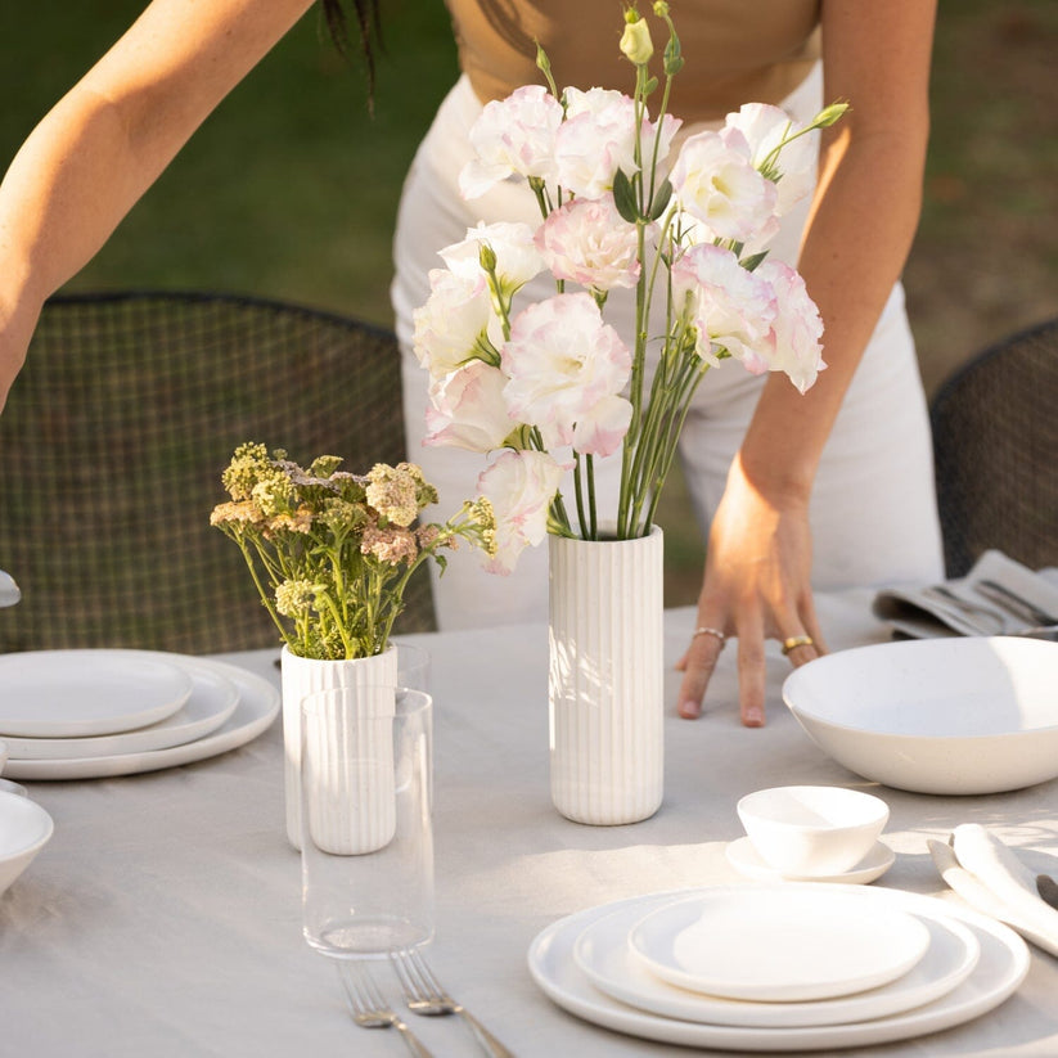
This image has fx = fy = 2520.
Tell me how far into the scene the shallow white bowl at (813, 827) sits, measured from the camera. 145 centimetres
What depth does the camera see the dried flower sprig at? 148 centimetres
What's the range from the camera to the white dinner plate at (879, 1030)? 127 centimetres
What depth would a depth sensor at the camera report for the tall fluted white vase at (606, 676)? 156 centimetres
what is distance of the white trousers to the camera 234 centimetres
In this picture, how far from the camera is the spot at (34, 769)? 165 centimetres
I'd like the distance from the camera to the spot at (337, 645). 151 centimetres
